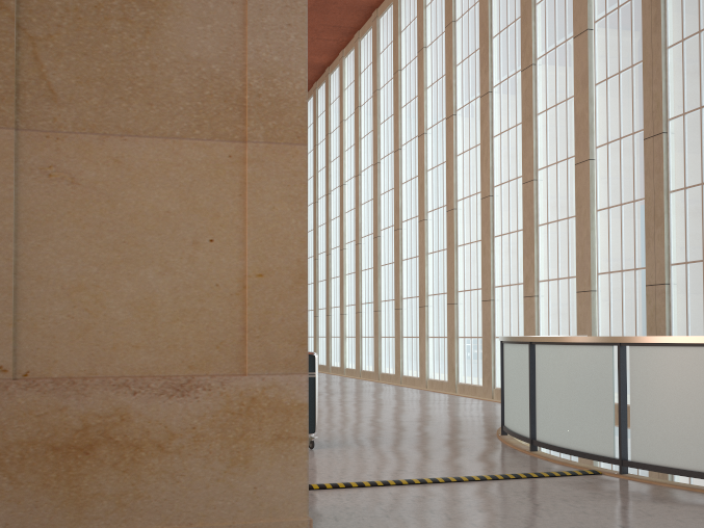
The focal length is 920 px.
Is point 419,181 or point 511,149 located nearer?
point 511,149

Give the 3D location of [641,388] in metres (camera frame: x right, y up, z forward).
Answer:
(3.57, -1.54, 11.22)

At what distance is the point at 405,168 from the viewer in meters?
40.2

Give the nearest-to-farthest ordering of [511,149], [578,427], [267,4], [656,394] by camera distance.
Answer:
[267,4]
[656,394]
[578,427]
[511,149]

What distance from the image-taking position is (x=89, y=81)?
7974 millimetres

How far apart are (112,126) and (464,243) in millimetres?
25988

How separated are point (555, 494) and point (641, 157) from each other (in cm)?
1401

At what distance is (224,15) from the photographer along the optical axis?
27.3 ft

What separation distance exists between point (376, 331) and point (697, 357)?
33.0 metres

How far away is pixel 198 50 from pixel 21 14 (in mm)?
1467

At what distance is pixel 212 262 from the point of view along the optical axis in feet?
26.6

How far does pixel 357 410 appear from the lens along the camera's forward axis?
72.2 feet

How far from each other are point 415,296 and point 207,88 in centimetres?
3056

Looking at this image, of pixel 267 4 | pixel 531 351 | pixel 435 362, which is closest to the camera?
pixel 267 4

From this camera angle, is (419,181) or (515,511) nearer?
(515,511)

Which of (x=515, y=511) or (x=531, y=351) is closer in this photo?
(x=515, y=511)

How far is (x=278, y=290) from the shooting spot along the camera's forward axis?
822 cm

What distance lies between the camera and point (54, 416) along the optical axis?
25.1ft

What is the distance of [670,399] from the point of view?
10802 mm

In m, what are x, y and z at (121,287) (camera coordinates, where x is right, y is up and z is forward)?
(-1.97, -0.20, 7.90)

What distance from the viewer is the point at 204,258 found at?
8101mm

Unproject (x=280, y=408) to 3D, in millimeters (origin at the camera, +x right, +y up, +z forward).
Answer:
(-636, -1289, 8140)

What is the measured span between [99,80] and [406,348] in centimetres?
3229
